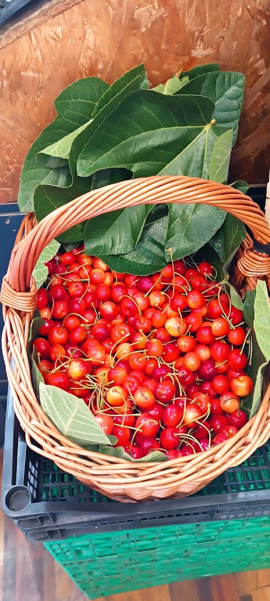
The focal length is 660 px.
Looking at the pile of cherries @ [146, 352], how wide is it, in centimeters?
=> 22.3 cm
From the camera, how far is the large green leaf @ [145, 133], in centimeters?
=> 73.1 cm
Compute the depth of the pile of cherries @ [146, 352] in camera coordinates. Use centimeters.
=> 76.2 cm
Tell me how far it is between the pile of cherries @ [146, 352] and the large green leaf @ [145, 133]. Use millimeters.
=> 248 mm
